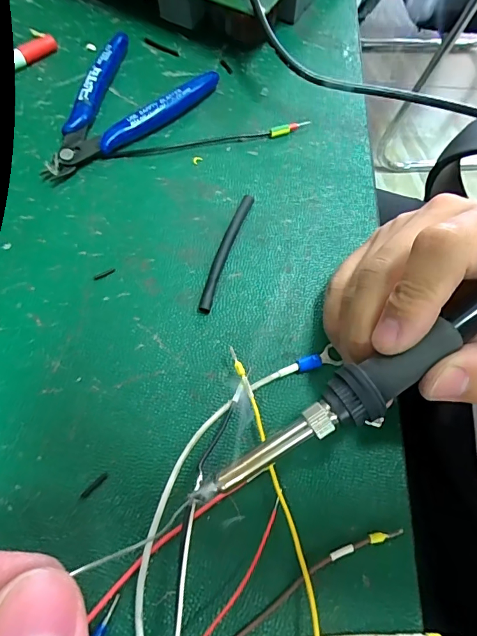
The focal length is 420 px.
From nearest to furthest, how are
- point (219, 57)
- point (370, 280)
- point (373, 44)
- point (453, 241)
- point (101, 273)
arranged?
point (453, 241), point (370, 280), point (101, 273), point (219, 57), point (373, 44)

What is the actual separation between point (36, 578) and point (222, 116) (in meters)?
0.264

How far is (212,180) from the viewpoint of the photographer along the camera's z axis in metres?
0.252

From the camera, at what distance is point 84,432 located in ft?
0.624

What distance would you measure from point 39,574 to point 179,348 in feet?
0.430

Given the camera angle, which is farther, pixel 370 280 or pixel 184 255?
pixel 184 255

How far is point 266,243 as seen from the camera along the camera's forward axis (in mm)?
235

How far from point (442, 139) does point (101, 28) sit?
1455mm

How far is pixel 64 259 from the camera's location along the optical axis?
0.226m

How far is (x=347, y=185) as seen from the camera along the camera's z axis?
254mm

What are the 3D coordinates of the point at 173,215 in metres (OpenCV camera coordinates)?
(-0.037, -0.058, 0.240)

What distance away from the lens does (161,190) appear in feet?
0.809

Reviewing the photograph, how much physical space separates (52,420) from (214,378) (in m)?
0.075

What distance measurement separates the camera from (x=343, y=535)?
17.8cm

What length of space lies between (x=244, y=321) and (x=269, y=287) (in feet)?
0.078

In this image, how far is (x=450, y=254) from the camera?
14.1cm

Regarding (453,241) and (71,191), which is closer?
(453,241)

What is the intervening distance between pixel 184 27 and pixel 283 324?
22.8cm

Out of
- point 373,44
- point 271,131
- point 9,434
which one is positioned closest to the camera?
point 9,434

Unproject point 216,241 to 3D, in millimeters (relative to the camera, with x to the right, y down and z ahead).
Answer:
(-12, -42, 233)

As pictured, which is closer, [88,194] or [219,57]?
[88,194]

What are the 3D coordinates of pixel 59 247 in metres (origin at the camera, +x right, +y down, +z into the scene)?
(-0.097, -0.038, 0.229)

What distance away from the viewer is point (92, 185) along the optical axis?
24.7 cm
